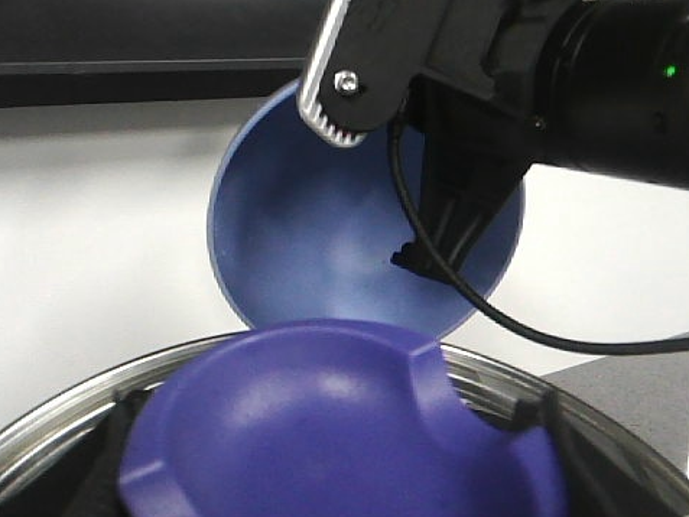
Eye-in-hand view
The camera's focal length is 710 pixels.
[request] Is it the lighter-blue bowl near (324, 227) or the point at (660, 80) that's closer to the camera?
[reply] the point at (660, 80)
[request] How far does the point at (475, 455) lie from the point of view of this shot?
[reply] 3.9 inches
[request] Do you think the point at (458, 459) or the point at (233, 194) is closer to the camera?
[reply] the point at (458, 459)
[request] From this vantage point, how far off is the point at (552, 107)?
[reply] 8.7 inches
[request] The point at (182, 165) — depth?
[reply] 19.0 inches
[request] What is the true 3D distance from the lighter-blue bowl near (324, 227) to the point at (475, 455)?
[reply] 10.0 inches
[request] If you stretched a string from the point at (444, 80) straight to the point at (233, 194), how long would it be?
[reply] 5.5 inches
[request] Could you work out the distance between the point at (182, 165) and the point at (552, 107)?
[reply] 12.4 inches
